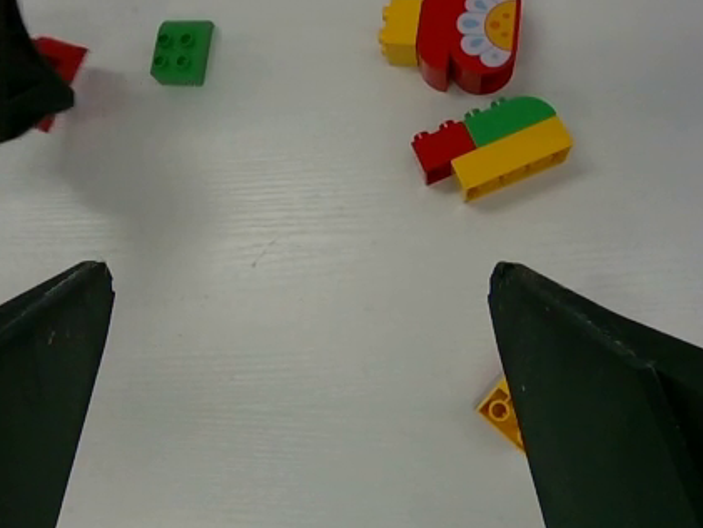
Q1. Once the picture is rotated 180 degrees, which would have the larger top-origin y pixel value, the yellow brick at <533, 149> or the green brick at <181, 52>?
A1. the green brick

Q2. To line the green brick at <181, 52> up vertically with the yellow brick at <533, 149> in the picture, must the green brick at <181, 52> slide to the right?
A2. yes

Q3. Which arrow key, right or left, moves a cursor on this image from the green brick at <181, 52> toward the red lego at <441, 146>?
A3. right

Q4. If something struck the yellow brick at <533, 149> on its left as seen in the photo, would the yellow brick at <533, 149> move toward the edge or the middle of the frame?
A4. the edge

